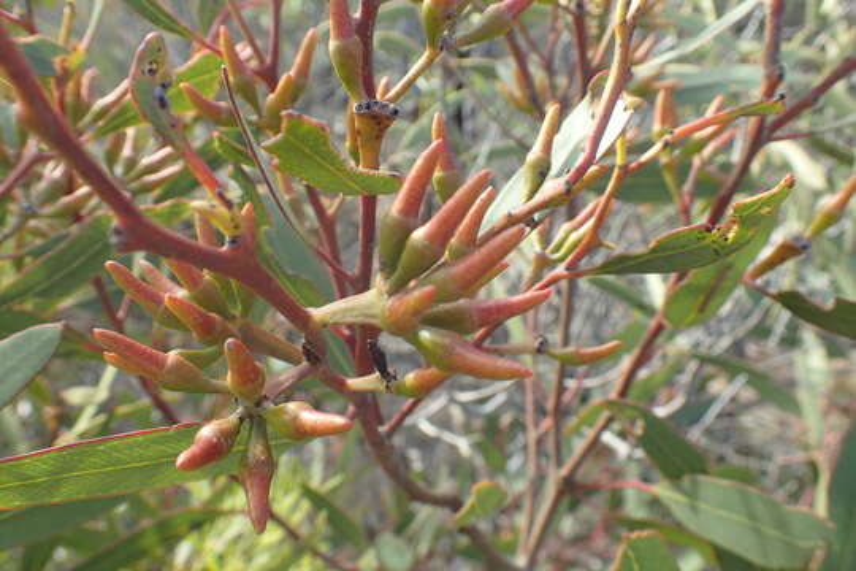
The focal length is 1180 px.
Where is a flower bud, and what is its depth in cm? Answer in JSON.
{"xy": [405, 210], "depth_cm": 17.4}
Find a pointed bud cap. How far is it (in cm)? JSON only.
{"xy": [305, 421], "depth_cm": 17.3}
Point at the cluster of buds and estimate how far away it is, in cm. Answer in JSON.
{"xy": [195, 378], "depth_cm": 17.6}
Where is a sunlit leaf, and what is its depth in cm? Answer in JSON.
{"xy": [322, 160], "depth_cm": 18.3}
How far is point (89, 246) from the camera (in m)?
0.272
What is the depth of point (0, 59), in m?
0.136
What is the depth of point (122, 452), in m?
0.196
